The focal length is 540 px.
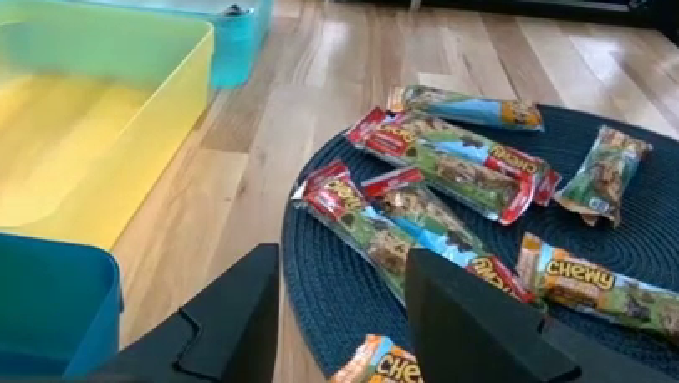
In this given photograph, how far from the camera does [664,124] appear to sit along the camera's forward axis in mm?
505

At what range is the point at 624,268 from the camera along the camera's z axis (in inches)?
13.65

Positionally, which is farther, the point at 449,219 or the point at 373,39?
the point at 373,39

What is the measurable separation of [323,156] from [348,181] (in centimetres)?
6.1

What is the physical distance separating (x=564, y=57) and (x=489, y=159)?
11.40 inches

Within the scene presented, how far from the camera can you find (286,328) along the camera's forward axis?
28.9cm

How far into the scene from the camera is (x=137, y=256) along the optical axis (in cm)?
31.6

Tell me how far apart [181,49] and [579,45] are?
18.28 inches

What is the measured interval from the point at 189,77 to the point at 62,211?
0.171 metres

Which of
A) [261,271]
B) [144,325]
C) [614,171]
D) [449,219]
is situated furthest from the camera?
[614,171]

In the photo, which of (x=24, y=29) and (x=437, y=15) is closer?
(x=24, y=29)

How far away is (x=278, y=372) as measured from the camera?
10.52 inches

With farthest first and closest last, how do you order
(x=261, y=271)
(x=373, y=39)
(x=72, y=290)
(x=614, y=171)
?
1. (x=373, y=39)
2. (x=614, y=171)
3. (x=72, y=290)
4. (x=261, y=271)

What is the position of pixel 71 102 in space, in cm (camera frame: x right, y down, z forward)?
(-22.6, -7.5, 43.9)

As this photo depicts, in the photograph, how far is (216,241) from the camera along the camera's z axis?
33.4cm

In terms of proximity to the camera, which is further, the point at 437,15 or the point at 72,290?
the point at 437,15

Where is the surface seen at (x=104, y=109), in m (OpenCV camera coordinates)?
(-0.196, -0.068, 0.437)

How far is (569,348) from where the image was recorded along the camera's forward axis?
6.8 cm

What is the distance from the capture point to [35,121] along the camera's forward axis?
1.359ft

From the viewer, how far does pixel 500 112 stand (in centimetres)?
46.0

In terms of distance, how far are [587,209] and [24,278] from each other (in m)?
0.339

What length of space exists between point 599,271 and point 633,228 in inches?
3.07

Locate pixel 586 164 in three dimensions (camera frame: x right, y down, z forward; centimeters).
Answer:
(18.6, -2.1, 42.1)
